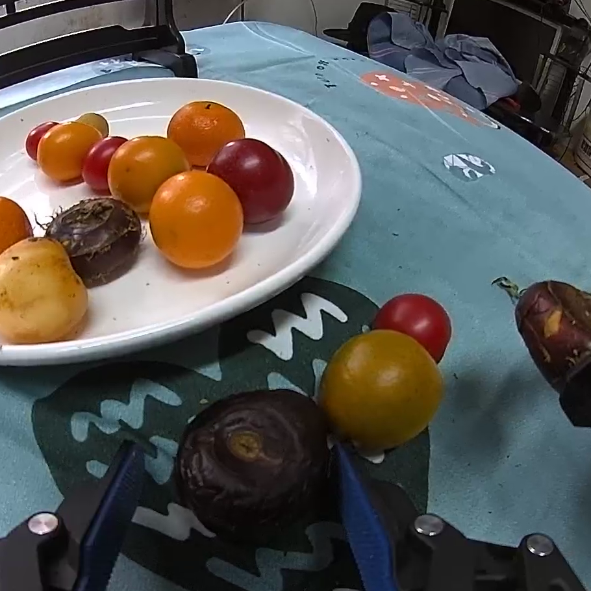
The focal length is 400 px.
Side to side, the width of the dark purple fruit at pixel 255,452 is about 0.042 m.
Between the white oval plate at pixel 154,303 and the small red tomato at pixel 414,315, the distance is 0.098 m.
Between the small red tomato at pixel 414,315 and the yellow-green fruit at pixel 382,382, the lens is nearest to the yellow-green fruit.
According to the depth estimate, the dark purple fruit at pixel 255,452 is 0.107 m from the camera.
